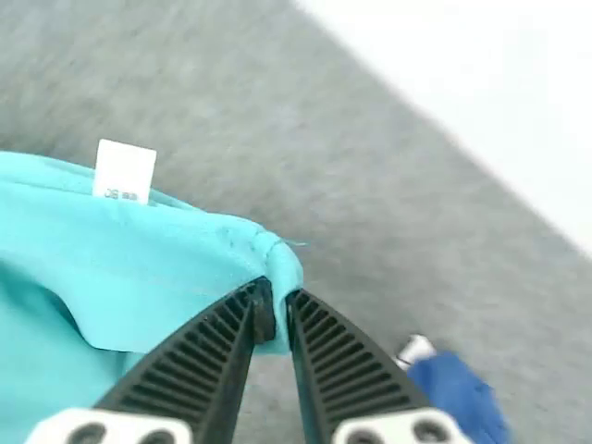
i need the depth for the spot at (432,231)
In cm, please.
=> 43.6 cm.
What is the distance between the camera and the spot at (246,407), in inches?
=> 13.1 in.
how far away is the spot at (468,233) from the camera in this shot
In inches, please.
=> 17.9 in.
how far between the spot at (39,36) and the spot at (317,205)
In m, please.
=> 0.266 m.
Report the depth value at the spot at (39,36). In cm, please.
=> 32.9 cm.
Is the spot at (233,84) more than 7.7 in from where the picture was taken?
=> Yes.
